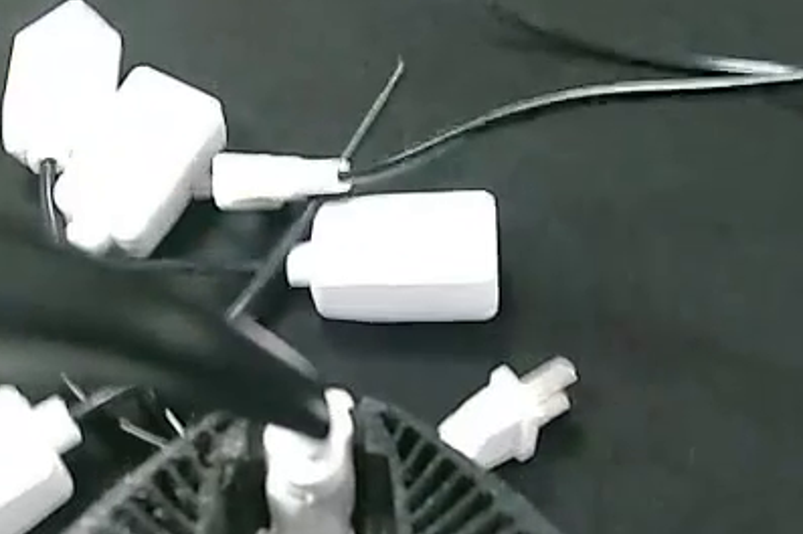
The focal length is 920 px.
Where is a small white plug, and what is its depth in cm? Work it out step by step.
Location: (494, 429)
Edges: (488, 382), (538, 432)
Apparent size = √((538 − 488)² + (432 − 382)²) = 71 px
True size ≈ 1.6 cm
Distance = focal length × true size / apparent size = 920 × 1.6 / 71 = 20.7 cm
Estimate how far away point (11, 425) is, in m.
0.214
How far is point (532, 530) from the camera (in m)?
0.100
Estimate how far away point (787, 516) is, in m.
0.210
